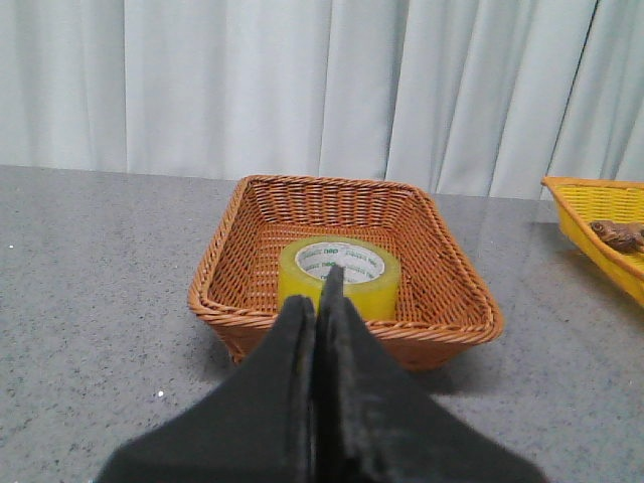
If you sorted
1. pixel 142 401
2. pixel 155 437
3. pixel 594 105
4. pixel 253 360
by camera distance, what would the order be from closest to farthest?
pixel 155 437 < pixel 253 360 < pixel 142 401 < pixel 594 105

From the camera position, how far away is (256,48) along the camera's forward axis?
752 mm

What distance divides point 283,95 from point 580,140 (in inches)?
19.87

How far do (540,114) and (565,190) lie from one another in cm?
17.1

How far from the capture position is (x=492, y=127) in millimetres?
830

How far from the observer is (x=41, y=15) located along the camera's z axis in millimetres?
721

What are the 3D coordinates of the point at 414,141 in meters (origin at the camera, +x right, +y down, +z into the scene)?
(0.150, -0.128, 0.813)

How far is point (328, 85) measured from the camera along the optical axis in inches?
30.28

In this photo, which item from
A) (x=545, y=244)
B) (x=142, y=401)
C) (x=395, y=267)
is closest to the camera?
(x=142, y=401)

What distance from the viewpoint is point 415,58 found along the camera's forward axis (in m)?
0.758

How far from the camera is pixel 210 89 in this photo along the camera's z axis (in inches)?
30.48

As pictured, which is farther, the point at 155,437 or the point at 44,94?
the point at 44,94

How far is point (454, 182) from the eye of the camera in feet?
2.820

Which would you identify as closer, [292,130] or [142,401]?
[142,401]

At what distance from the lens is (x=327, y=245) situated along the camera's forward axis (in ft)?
1.582

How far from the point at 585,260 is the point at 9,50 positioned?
0.867 m

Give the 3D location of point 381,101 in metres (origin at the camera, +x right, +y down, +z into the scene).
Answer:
(0.094, -0.189, 0.790)

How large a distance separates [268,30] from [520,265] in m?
0.488

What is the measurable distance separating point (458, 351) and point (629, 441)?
0.135 meters

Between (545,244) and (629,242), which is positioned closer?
(629,242)

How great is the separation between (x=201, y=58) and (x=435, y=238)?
46.3 cm

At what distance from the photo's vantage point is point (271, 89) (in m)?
0.777

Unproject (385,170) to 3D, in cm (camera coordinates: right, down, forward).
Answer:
(10.7, -8.3, 84.0)
